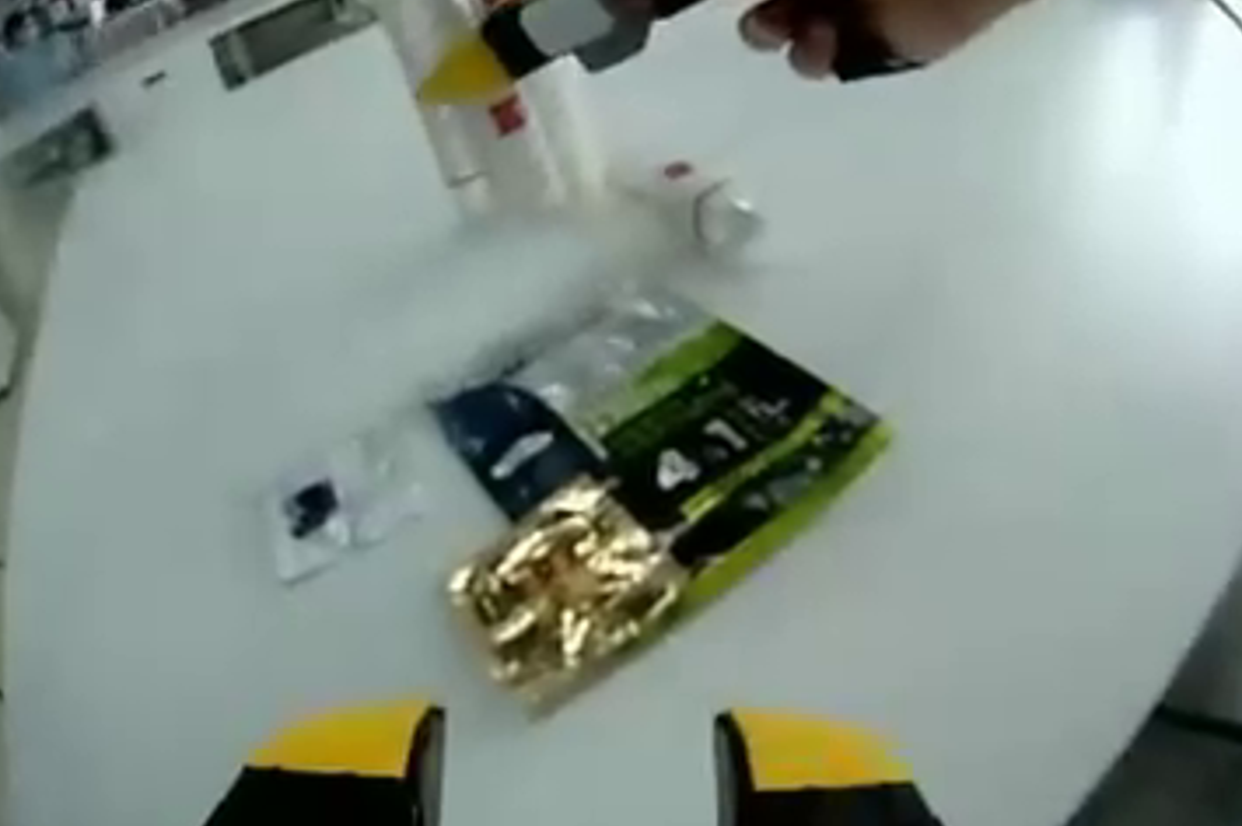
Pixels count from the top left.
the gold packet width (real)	6.1 centimetres
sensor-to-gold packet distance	21.9 centimetres
